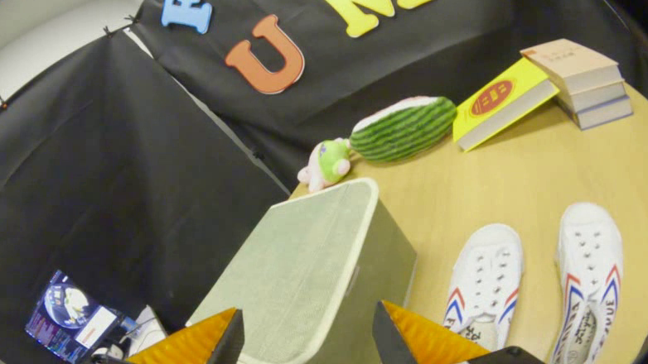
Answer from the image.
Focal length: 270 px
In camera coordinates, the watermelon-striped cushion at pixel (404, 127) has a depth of 58.8 centimeters.
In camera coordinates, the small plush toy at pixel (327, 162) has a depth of 74.7 centimeters.
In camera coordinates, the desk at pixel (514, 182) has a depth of 37.2 centimeters.
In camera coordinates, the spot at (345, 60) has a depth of 75.7 centimeters.
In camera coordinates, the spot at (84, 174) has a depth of 76.3 centimeters.
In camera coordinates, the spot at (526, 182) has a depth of 35.0 centimeters.
